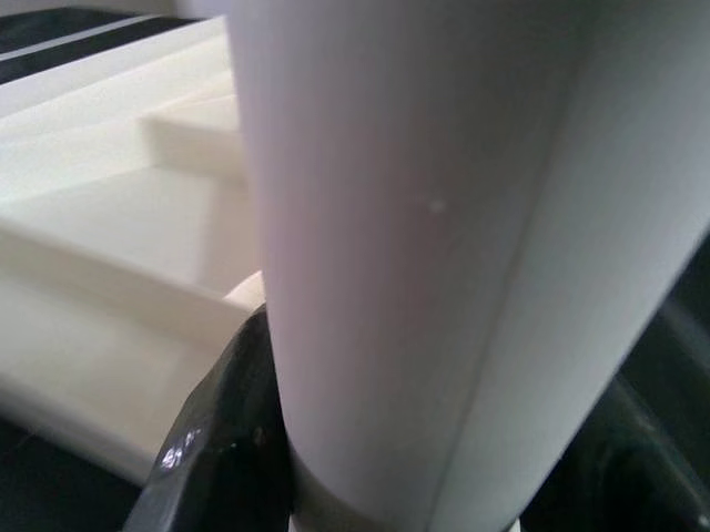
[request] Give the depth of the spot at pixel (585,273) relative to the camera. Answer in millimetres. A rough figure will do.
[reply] 48 millimeters.
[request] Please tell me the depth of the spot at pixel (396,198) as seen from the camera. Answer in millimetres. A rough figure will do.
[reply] 45 millimeters.
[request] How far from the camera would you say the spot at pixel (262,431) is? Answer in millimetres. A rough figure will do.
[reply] 58 millimeters.
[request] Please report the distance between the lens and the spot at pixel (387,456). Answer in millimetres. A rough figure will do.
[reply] 53 millimeters.
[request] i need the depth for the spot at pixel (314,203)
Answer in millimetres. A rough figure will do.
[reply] 49 millimeters.
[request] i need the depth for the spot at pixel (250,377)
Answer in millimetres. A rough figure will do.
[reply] 62 millimeters.
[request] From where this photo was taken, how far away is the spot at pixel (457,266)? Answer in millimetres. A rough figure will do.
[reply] 48 millimeters.
